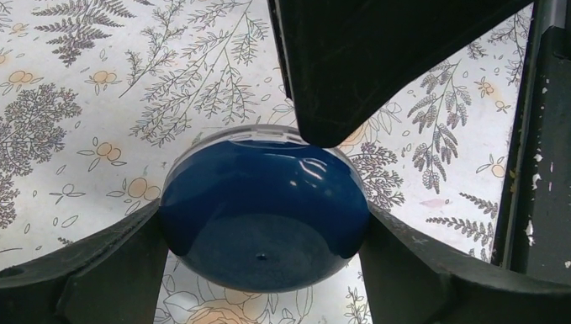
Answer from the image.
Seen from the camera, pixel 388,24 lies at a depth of 8.2 centimetres.
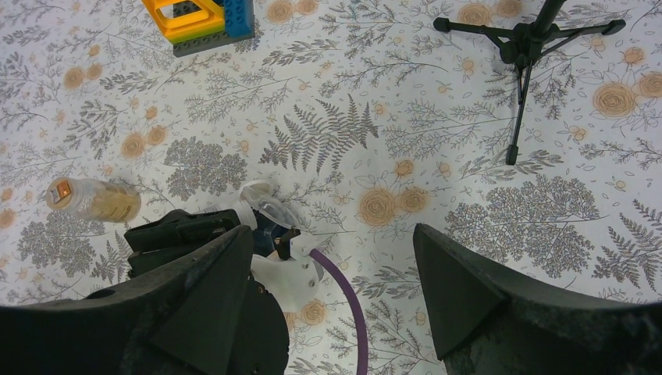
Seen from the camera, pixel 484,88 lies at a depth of 39.5 centimetres.
